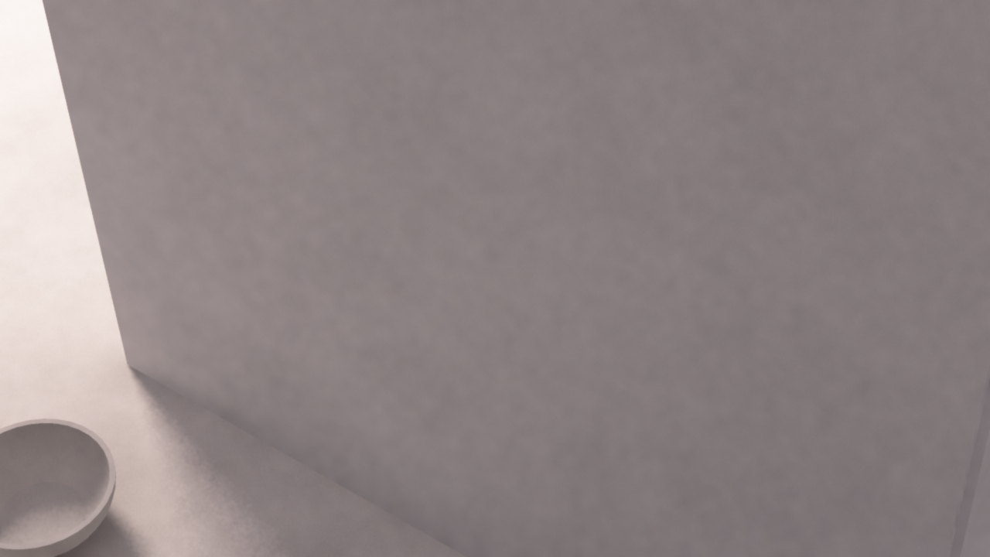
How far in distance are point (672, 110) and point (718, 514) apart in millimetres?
220

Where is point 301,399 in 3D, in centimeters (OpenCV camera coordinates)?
(-10.0, 6.2, 105.1)

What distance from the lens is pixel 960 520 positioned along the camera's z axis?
2.618 ft

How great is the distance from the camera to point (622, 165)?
78.2 centimetres

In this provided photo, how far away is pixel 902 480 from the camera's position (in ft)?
2.619

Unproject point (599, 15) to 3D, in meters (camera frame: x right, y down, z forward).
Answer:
(0.038, -0.095, 0.738)

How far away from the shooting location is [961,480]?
777 millimetres

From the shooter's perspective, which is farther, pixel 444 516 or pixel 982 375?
pixel 444 516

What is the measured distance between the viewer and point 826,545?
2.806 ft

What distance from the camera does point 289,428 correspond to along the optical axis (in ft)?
3.537

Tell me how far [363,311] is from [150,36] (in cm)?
16.1

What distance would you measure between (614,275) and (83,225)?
1.631ft

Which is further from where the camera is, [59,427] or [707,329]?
[59,427]

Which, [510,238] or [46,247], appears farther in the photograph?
[46,247]

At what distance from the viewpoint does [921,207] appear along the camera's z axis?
701 mm

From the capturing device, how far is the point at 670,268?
80.3 centimetres

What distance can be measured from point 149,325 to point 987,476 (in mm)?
492
